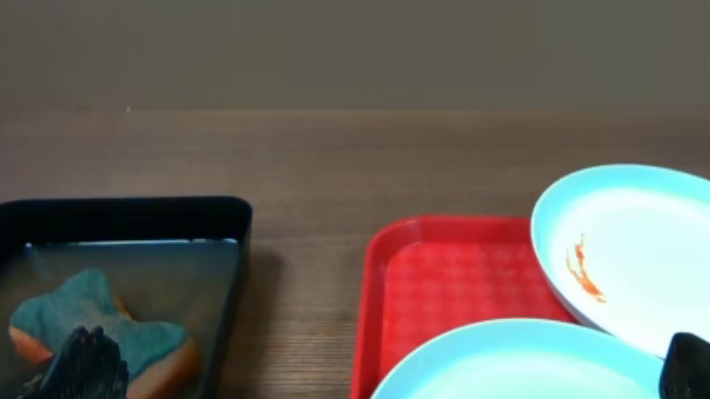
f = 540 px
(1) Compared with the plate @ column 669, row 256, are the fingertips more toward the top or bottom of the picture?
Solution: bottom
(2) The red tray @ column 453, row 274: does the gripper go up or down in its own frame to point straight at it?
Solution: down
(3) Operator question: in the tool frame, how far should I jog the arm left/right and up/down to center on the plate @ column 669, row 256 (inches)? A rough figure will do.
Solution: right 8 inches; down 6 inches
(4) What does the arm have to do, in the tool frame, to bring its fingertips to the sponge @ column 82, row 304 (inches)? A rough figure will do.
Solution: left 7 inches; down 5 inches; forward 6 inches
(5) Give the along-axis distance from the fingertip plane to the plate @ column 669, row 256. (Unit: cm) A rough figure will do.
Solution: approximately 25 centimeters
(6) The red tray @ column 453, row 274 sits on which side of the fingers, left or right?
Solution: right
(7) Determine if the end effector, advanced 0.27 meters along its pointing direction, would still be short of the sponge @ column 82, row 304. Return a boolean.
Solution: false
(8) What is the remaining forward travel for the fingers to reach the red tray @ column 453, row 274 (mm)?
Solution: approximately 230 millimeters
